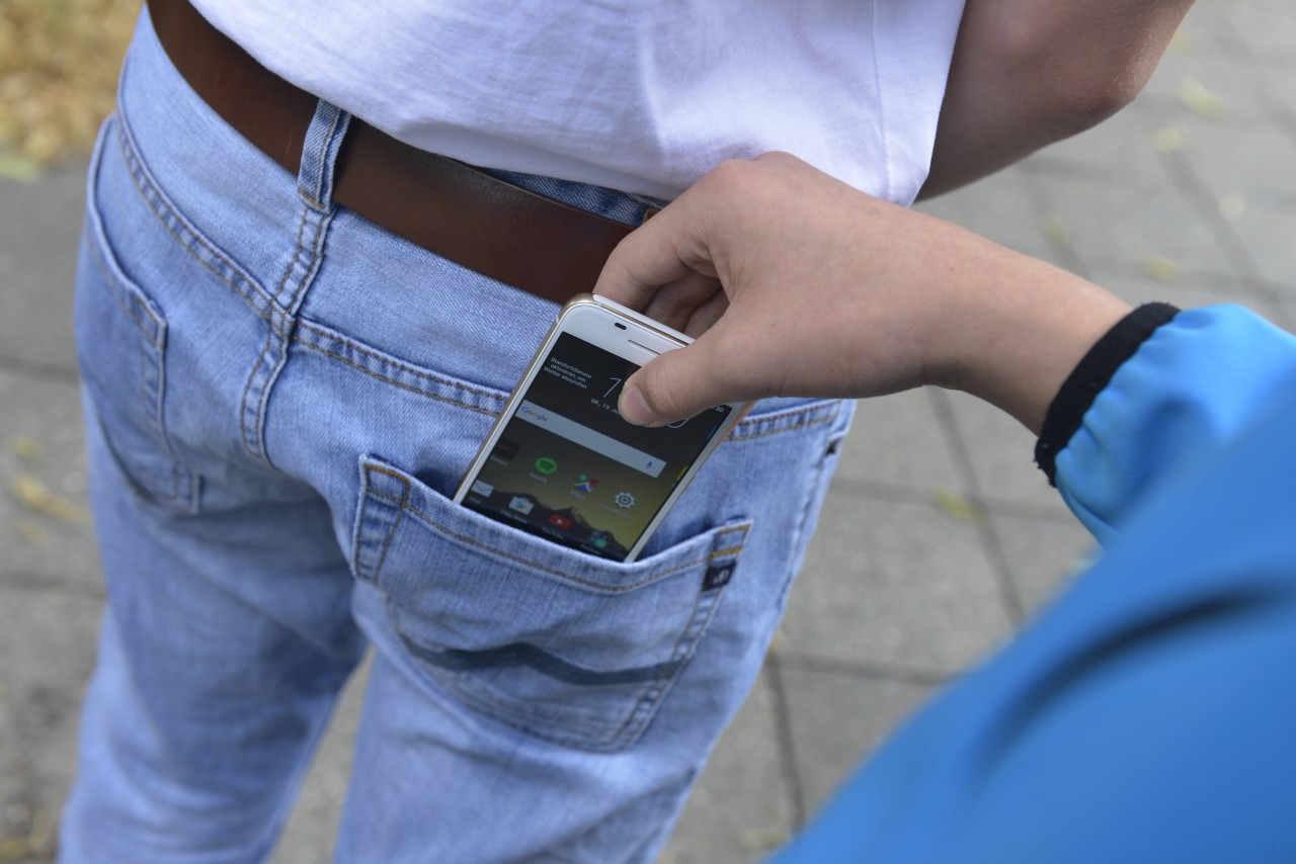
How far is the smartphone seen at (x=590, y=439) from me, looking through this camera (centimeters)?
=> Somewhere near 68.8 centimeters.
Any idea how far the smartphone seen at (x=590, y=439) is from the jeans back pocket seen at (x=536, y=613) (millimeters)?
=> About 68 millimeters.
